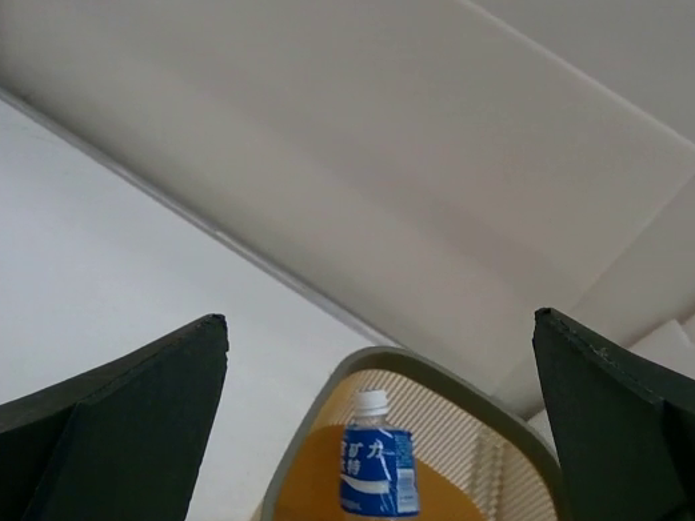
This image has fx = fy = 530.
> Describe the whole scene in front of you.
A bottle with a white cap and a blue label stands in a basket-like container with ridged sides and a grey rim. The container sits by a plain white surface, with a pale wall behind it, and the view is tilted. Two dark gripper fingers reach in from the lower left and right.
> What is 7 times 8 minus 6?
7 times 8 minus 6 is 50.
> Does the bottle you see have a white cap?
Yes, it does.
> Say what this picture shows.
It shows a blue-labelled bottle in a grey-rimmed container, seen between two dark gripper fingers against pale surfaces.
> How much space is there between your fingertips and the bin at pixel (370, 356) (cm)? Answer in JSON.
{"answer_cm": 30.4}
